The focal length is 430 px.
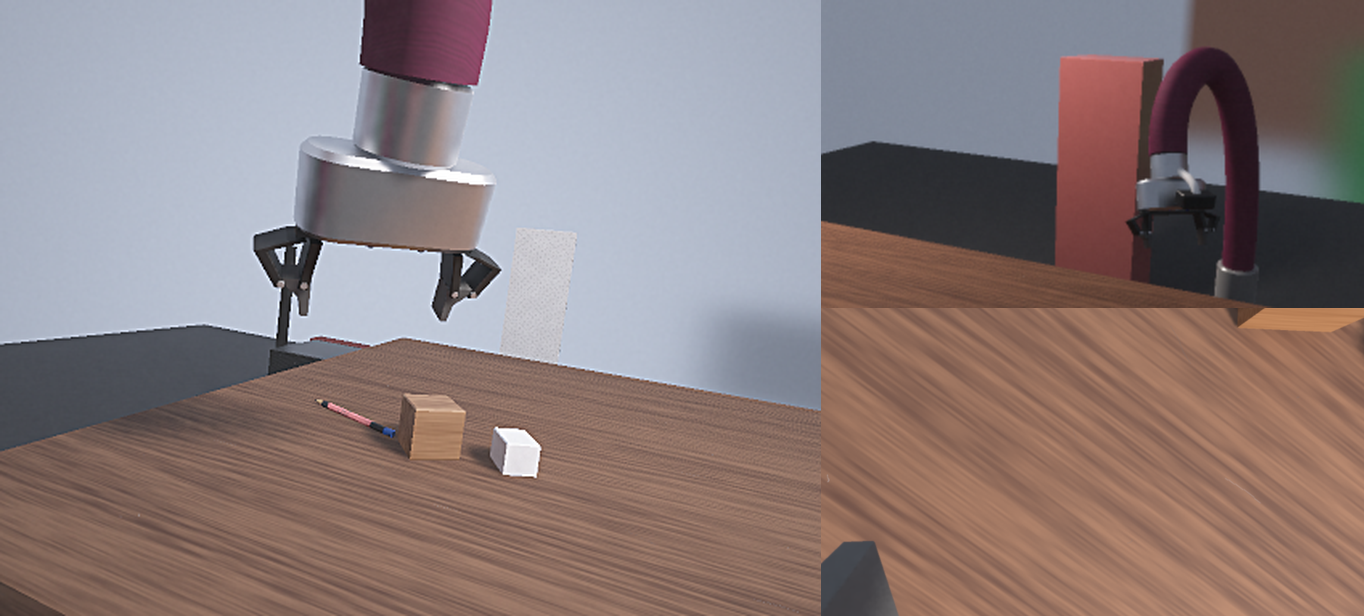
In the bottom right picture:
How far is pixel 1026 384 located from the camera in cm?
23.4

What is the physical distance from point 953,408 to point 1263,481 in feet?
0.584

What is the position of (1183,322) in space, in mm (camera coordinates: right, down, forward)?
(51, -78, 236)

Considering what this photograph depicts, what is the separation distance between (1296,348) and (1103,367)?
0.110 metres

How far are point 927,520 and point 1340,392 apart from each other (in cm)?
24.3

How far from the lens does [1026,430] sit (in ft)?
0.771

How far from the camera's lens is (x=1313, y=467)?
0.794 ft

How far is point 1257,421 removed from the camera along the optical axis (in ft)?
0.786

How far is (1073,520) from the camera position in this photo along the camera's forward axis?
238 millimetres

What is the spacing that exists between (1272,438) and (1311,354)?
0.172 ft

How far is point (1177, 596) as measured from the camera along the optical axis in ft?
0.795

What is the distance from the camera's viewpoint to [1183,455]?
0.239 meters

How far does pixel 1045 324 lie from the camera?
23.3 centimetres

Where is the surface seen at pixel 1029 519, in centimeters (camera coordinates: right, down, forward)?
(-3.5, 3.2, 23.7)

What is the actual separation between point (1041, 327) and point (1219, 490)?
0.442 ft

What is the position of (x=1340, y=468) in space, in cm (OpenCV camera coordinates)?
(14.4, 0.4, 24.3)

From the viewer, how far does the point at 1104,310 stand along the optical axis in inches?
9.20

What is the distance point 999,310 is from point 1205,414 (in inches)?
4.99
